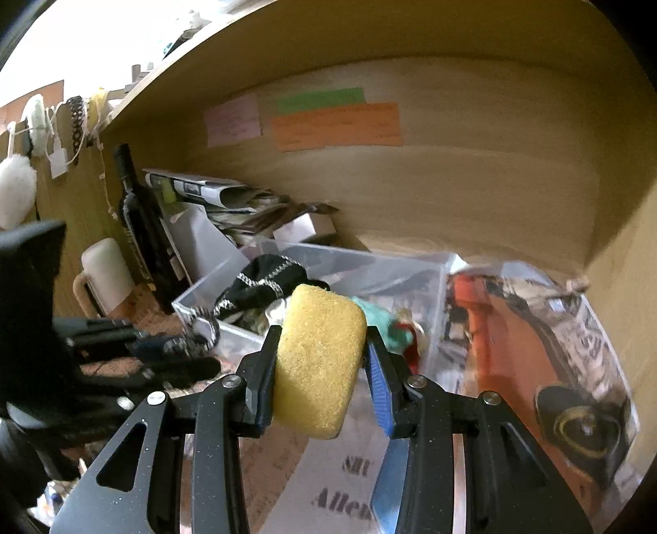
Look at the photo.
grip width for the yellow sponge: 1.2 inches
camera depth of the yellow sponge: 3.7 inches
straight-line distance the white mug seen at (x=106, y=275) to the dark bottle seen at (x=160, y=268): 4.4 inches
